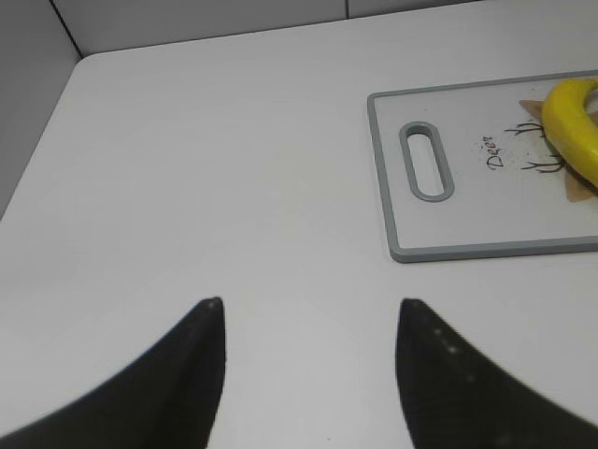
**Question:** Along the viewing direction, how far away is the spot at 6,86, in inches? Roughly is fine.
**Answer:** About 20 in.

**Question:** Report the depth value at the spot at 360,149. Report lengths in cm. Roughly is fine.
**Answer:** Looks like 49 cm.

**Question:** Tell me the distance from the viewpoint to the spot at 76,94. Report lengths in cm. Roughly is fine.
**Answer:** The spot at 76,94 sits about 62 cm away.

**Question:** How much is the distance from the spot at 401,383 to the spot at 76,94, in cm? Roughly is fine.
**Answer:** Looks like 63 cm.

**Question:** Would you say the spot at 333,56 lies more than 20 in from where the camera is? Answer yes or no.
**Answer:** yes

